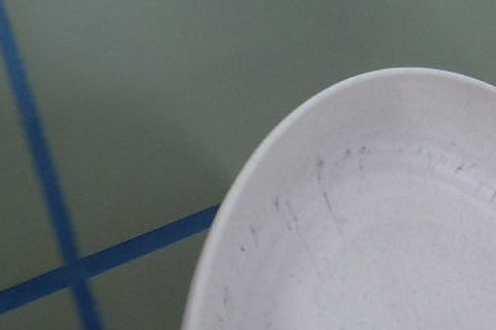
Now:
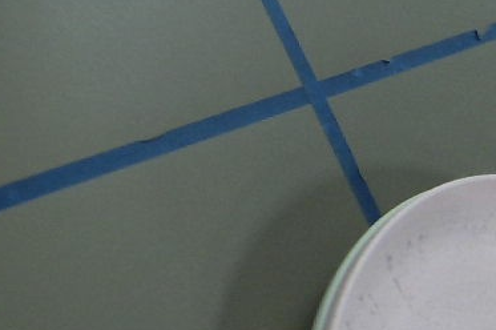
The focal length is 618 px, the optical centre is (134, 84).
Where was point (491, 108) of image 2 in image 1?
out of view
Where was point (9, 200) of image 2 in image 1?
hidden
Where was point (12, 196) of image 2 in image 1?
hidden
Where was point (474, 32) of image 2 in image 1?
out of view
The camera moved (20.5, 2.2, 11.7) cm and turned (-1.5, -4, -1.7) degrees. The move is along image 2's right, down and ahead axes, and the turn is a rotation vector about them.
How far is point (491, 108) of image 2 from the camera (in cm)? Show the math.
Same point in image 1: out of view, so can't triangulate
Estimated depth ≈ 34.3 cm
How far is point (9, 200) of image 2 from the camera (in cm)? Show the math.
Same point in image 1: hidden, so can't triangulate
Estimated depth ≈ 25.0 cm
